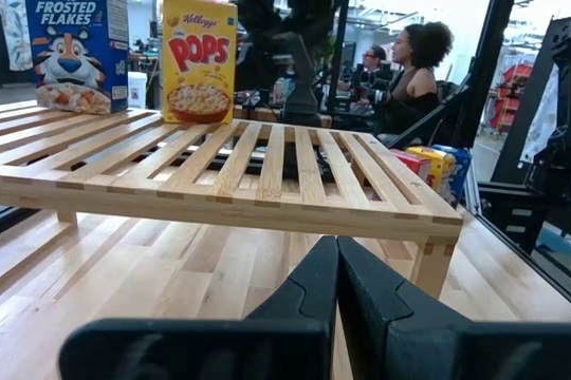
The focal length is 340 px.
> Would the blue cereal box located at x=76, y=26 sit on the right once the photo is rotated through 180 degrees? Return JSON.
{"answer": "yes"}
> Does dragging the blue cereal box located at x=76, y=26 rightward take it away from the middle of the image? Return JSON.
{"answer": "no"}
